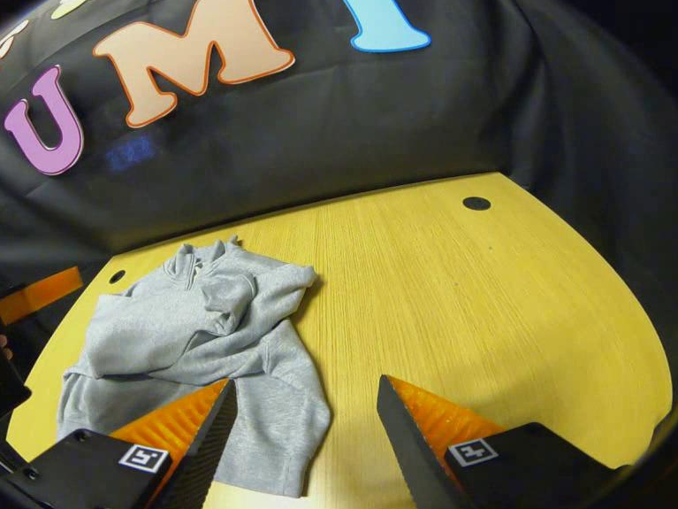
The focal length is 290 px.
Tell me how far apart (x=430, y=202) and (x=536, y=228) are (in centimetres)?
22.1

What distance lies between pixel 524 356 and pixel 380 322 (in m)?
0.177

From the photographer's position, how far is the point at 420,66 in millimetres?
441

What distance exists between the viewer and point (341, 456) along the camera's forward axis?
0.636 feet

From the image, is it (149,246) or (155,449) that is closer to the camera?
(155,449)

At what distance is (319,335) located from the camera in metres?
0.328

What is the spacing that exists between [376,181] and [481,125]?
0.971 feet

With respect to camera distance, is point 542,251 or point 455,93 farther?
point 455,93

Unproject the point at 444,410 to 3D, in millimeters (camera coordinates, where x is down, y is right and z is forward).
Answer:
(75, 48, 101)

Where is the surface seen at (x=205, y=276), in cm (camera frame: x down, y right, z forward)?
(4.3, -23.5, 46.1)

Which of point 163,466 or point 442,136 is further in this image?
point 442,136

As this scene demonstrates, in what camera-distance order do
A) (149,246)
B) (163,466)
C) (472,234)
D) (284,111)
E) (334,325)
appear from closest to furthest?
1. (163,466)
2. (334,325)
3. (472,234)
4. (284,111)
5. (149,246)

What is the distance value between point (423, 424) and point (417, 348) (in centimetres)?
20.2

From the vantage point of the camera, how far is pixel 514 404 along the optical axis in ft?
0.648

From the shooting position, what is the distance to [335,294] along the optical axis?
38.4 cm

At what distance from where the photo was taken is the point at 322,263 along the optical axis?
1.479 feet

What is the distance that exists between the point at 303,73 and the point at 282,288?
1.501ft

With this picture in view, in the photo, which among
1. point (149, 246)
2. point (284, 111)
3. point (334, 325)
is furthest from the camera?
point (149, 246)

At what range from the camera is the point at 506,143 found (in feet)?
1.794

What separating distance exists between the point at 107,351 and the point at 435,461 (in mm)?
440

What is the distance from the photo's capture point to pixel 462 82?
45.7 centimetres

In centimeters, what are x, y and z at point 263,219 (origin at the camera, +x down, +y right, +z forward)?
(-9.5, -17.3, 64.1)

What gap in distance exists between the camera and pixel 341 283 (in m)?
0.400
